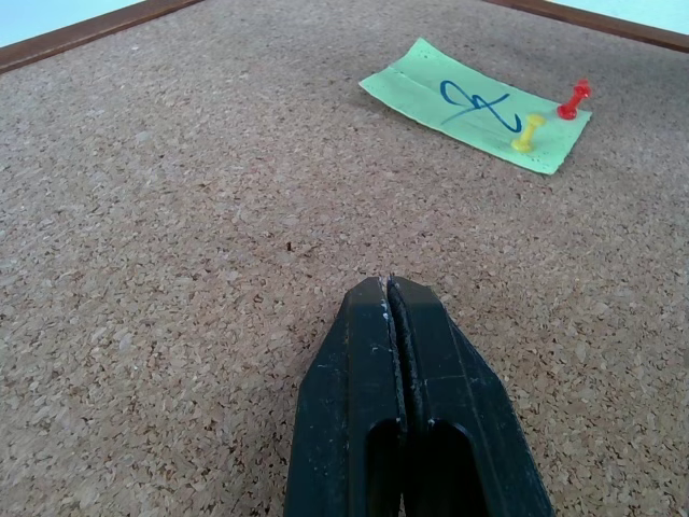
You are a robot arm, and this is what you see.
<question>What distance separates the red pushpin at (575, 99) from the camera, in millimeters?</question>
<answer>169</answer>
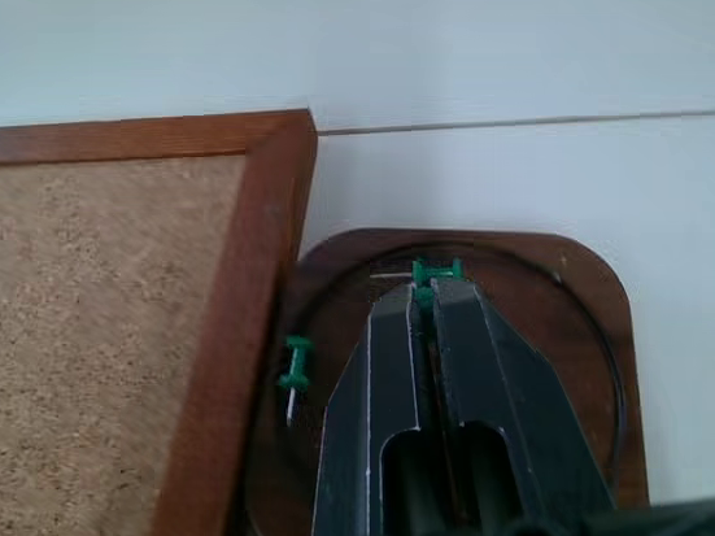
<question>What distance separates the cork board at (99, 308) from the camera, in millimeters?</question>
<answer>145</answer>
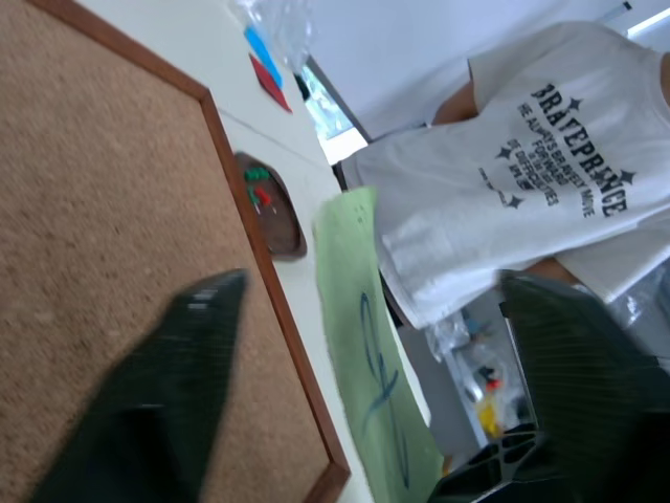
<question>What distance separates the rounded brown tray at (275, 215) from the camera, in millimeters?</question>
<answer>339</answer>
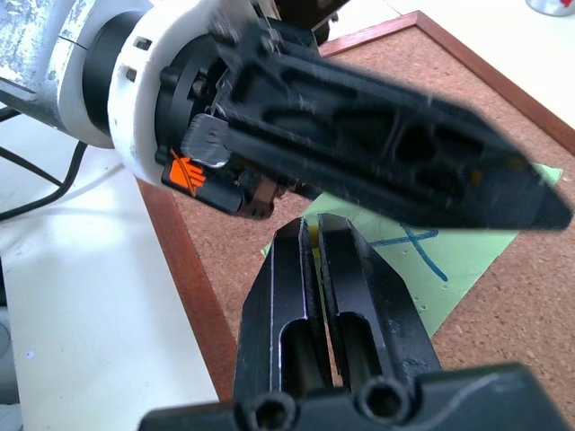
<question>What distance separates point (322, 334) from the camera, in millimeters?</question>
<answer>67</answer>
